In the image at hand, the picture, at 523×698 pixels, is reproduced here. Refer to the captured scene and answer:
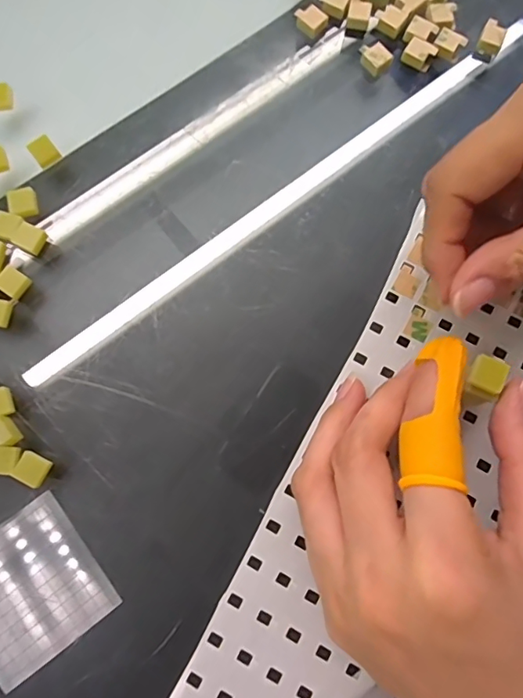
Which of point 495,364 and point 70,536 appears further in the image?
point 70,536

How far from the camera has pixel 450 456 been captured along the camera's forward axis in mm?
151

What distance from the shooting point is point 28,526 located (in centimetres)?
230.5

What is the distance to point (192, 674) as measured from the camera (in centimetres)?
18.2

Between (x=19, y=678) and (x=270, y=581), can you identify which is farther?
(x=19, y=678)

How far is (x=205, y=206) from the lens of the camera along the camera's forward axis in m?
1.008

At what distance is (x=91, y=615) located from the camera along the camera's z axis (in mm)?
2361

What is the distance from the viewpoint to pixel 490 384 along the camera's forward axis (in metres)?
0.176

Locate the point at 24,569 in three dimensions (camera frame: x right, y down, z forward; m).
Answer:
(-1.053, 0.979, 2.287)

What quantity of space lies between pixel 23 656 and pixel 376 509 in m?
2.770

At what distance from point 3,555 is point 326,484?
252.4 centimetres

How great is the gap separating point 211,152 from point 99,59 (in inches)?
13.32

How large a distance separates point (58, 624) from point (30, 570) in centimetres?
27.0

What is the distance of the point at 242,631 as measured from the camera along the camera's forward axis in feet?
0.607

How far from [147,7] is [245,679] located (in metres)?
1.112

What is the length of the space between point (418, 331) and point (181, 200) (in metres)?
0.859

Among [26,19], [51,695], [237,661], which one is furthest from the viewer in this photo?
[51,695]

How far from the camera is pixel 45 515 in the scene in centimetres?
232.2

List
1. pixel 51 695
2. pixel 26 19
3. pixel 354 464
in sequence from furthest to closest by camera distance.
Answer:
pixel 51 695, pixel 26 19, pixel 354 464

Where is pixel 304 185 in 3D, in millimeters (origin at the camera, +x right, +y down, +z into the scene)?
(66, -252, 791)

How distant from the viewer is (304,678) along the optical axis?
0.182m

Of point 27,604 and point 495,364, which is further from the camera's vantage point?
point 27,604

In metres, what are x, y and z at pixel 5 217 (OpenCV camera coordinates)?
(-0.106, -0.054, 0.211)
